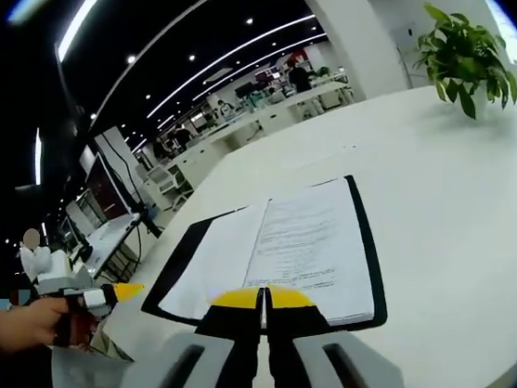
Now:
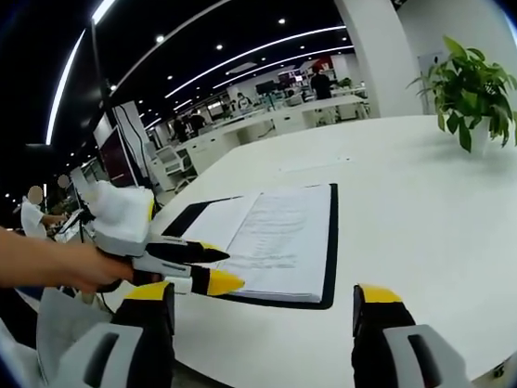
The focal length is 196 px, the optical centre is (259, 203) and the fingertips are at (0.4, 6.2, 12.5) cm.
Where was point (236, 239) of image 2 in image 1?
[254, 260]
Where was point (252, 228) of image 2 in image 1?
[271, 244]
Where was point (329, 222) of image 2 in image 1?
[357, 221]
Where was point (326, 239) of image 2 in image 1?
[360, 242]
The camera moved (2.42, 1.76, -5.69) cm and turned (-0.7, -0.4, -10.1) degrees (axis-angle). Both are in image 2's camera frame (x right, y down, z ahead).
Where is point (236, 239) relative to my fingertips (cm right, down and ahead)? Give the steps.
In image 1: (254, 260)
Lens distortion: small
Corrected for the turn = (254, 260) rotated by (0.7, 0.4, 10.1) degrees = (246, 256)
Disparity in y = 256 - 239 = 17 px
Pixels from centre = 256 - 203 = 53 px
Depth = (focal length · move down - pixels from centre · move ahead) / disparity = (196 · 1.76 - 53 · (-5.69)) / 17 = (344.96 - (-301.57)) / 17 = 646.53 / 17 = 38.0 cm
Right of the camera ≈ -4.7 cm
Down from the camera ≈ 7.1 cm
Offset = (right, down, depth) - fingertips = (-4.7, 7.1, 38.0) - (0.4, 6.2, 12.5) = (-5.1, 0.9, 25.5) cm
If I closed now, would that point be between the fingertips? no
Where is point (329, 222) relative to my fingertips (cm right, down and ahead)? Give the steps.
In image 1: (357, 221)
Lens distortion: too large to triangulate
Estimated depth ≈ 33.4 cm
Right of the camera ≈ 12.3 cm
Down from the camera ≈ 3.3 cm
Offset = (right, down, depth) - fingertips = (12.3, 3.3, 33.4) - (0.4, 6.2, 12.5) = (11.9, -2.9, 20.9) cm
If I closed now, would that point be between the fingertips? no
